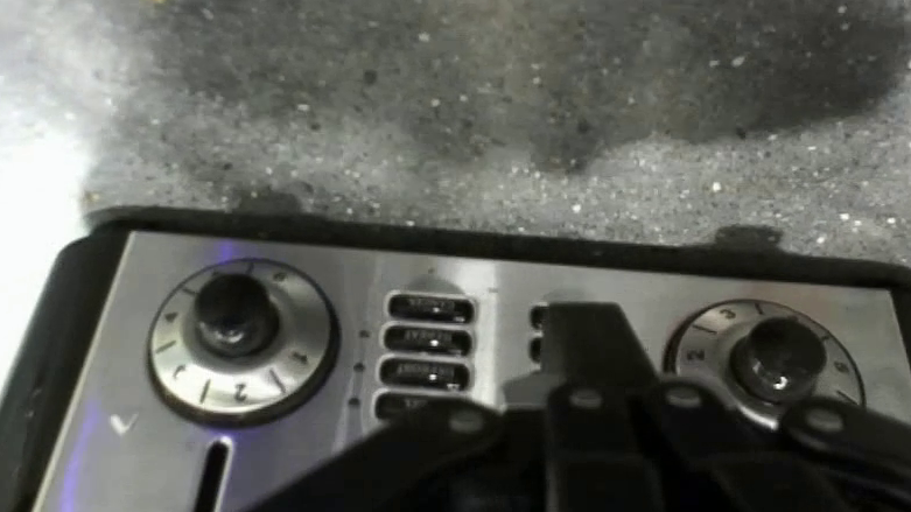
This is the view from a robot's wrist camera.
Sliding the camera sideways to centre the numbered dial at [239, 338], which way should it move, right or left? Left
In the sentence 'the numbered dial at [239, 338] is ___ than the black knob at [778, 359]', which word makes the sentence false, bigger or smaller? Smaller
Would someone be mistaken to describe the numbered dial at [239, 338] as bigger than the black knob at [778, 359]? No
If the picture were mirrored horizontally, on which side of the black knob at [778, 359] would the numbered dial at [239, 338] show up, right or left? Right
